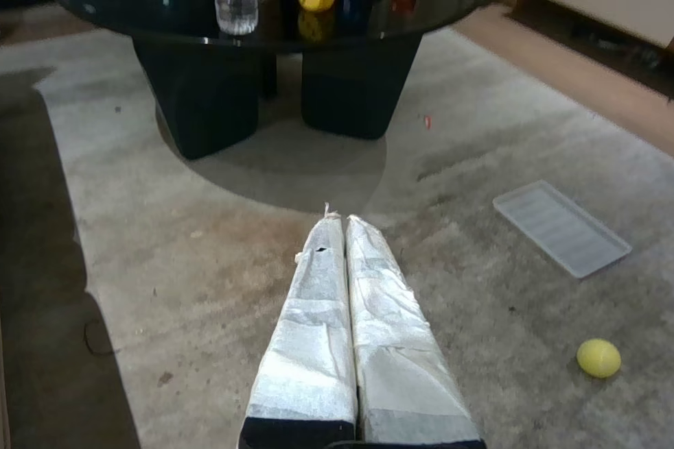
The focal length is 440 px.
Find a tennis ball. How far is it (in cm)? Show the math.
Location: (597, 352)
Edge pixels: (585, 371), (612, 344)
Size in pixels = sqrt((612 - 585)**2 + (371 - 344)**2) = 38 px
Real size ~ 6.6 cm
Distance = focal length * real size / size in pixels = 440 * 6.6 / 38 = 76.4 cm
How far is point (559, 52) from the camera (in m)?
1.67
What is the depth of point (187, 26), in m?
0.71
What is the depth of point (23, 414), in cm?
73.3
